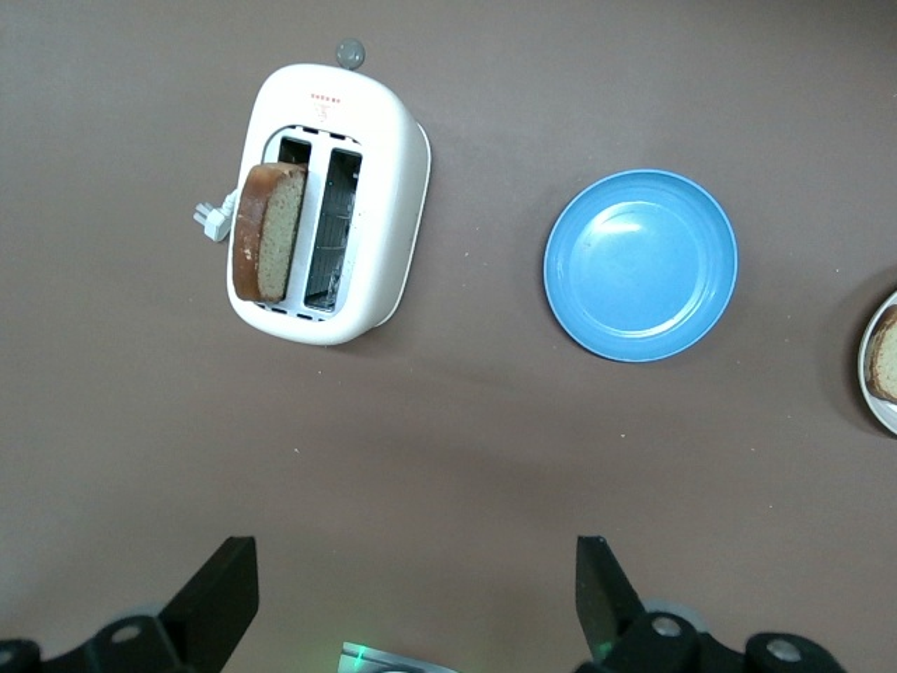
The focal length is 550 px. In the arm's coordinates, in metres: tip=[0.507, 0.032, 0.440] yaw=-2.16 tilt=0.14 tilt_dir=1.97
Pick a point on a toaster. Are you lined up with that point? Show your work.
Toaster: pixel (325, 118)
Spot straight below the gripper: (474, 317)
Offset right in the picture ~ -0.105 m
Offset up in the picture ~ 0.182 m
Picture right, in the arm's axes = (cos(yaw), sin(yaw)) = (cos(-2.16), sin(-2.16)) = (-0.556, -0.831)
Picture up, in the arm's axes = (-sin(yaw), cos(yaw)) = (0.831, -0.556)
Move = offset right * picture right + offset up * picture up = -0.105 * (-0.556, -0.831) + 0.182 * (0.831, -0.556) = (0.210, -0.014) m
Target = tip + move = (0.507, 0.032) + (0.210, -0.014) = (0.717, 0.018) m
Length of the move = sqrt(0.210**2 + (-0.014)**2) = 0.210 m
Lined up (within 0.02 m)? 0.210 >= 0.02, so no
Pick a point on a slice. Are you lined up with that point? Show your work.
Slice: pixel (266, 225)
Spot straight below the gripper: (474, 317)
Offset right in the picture ~ -0.135 m
Offset up in the picture ~ 0.102 m
Picture right, in the arm's axes = (cos(yaw), sin(yaw)) = (cos(-2.16), sin(-2.16)) = (-0.556, -0.831)
Picture up, in the arm's axes = (-sin(yaw), cos(yaw)) = (0.831, -0.556)
Move = offset right * picture right + offset up * picture up = -0.135 * (-0.556, -0.831) + 0.102 * (0.831, -0.556) = (0.160, 0.055) m
Target = tip + move = (0.507, 0.032) + (0.160, 0.055) = (0.667, 0.087) m
Length of the move = sqrt(0.160**2 + 0.055**2) = 0.169 m
Lined up (within 0.02 m)? 0.169 >= 0.02, so no
